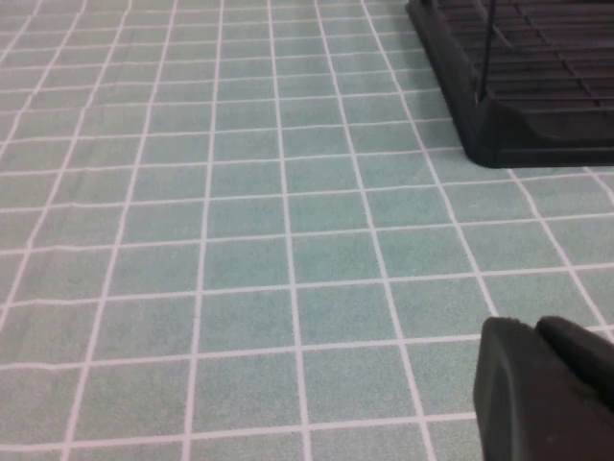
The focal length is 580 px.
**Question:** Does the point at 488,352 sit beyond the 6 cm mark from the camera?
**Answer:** Yes.

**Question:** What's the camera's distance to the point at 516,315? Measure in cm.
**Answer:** Roughly 28.4 cm.

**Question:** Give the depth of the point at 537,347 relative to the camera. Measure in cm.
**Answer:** The camera is 9.0 cm from the point at 537,347.

